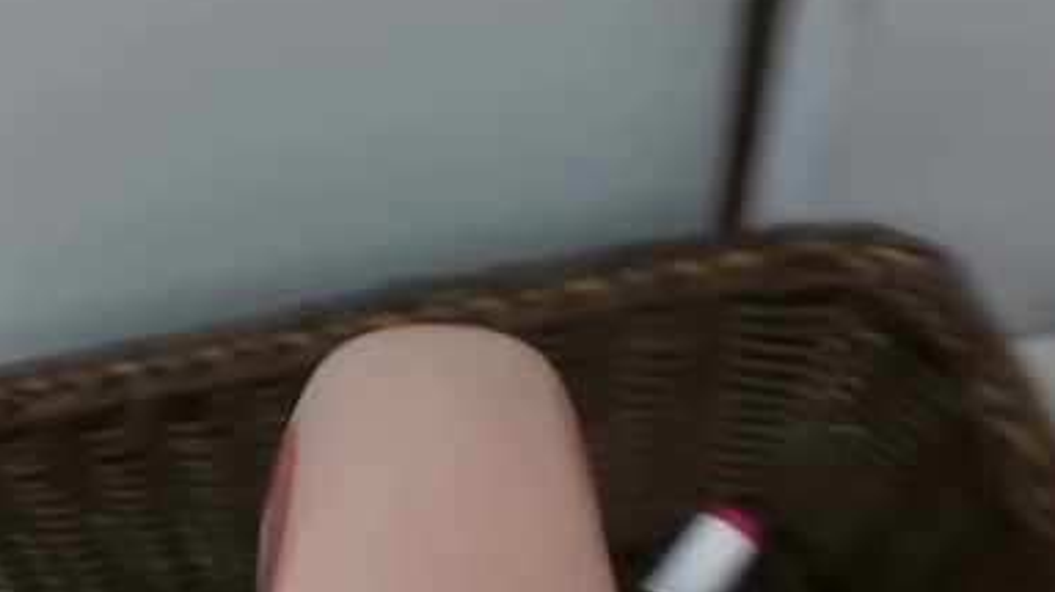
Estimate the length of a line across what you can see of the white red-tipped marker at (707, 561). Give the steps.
Actual size ≈ 2.0 cm
Edge pixels: (678, 537), (736, 584)
Size in pixels = √((736 − 678)² + (584 − 537)²) = 75 px
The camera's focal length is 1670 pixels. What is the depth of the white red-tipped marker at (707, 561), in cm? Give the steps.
Depth = focal length × actual size ÷ size in pixels = 1670 × 2.0 ÷ 75 = 44.5 cm
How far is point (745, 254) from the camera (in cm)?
38.8
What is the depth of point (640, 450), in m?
0.43
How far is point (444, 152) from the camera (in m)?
0.42
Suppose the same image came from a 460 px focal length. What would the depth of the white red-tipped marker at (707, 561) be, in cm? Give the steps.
Depth = focal length × actual size ÷ size in pixels = 460 × 2.0 ÷ 75 = 12.3 cm
